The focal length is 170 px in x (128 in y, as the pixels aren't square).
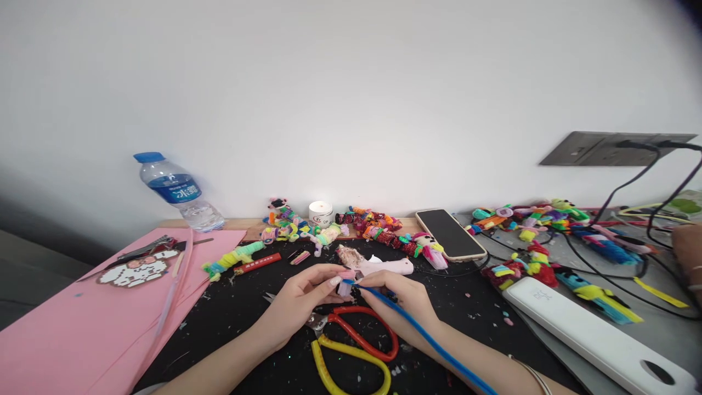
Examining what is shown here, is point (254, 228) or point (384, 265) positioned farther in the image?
point (254, 228)

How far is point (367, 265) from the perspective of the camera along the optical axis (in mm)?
303

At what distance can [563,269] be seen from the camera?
30.5cm

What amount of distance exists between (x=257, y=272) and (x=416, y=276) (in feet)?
0.94

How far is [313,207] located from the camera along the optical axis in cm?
38.4

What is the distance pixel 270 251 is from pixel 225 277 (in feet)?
0.28

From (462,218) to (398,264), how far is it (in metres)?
0.27

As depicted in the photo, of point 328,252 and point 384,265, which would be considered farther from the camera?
point 328,252

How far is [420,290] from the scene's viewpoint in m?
0.20

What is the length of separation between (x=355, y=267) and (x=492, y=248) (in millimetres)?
309

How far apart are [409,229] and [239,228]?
1.350 ft

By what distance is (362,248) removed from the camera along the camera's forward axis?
0.36 meters

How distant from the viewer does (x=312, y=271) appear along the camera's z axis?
23.9 centimetres

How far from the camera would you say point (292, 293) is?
0.22m

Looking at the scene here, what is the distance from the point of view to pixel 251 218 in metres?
0.43

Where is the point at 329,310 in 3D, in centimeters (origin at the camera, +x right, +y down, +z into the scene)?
(-3.2, 21.9, 25.3)

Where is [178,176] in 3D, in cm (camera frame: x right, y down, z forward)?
(-30.2, -4.9, 30.3)

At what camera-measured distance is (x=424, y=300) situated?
7.74 inches

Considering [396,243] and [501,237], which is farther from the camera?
[501,237]

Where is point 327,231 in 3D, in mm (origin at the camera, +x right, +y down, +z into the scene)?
(-50, 94, 364)

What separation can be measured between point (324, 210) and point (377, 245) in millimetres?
153
